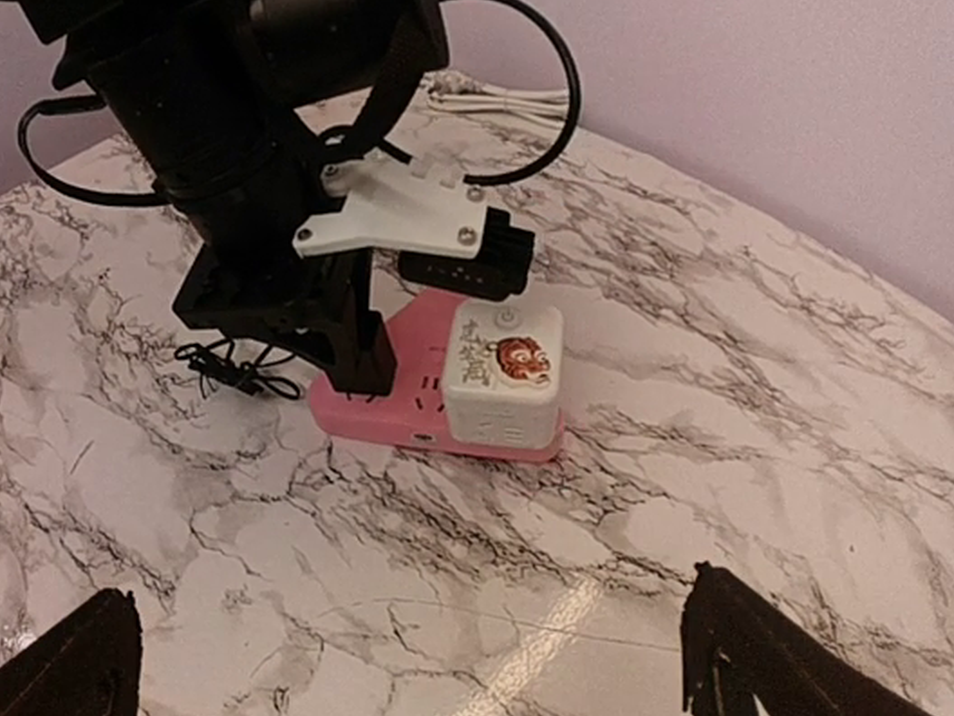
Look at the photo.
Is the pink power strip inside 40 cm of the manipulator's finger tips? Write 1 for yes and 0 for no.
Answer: 1
